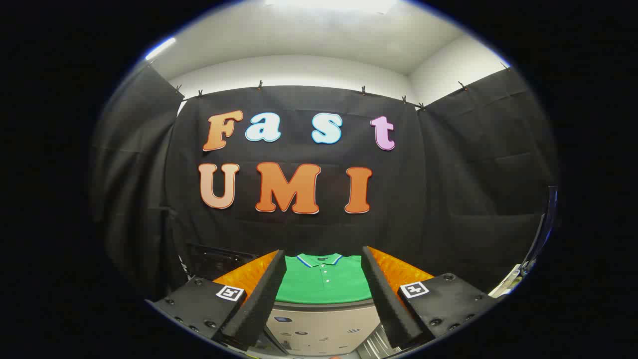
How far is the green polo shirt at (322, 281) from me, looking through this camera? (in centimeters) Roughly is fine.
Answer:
41cm.
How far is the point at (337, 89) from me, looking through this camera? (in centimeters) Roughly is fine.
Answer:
108cm.
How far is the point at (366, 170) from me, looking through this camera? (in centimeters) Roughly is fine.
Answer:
103cm.
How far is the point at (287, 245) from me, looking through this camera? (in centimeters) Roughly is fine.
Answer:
94cm.
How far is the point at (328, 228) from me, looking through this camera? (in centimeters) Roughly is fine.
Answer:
98cm.
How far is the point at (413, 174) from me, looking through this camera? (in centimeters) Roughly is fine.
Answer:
108cm.
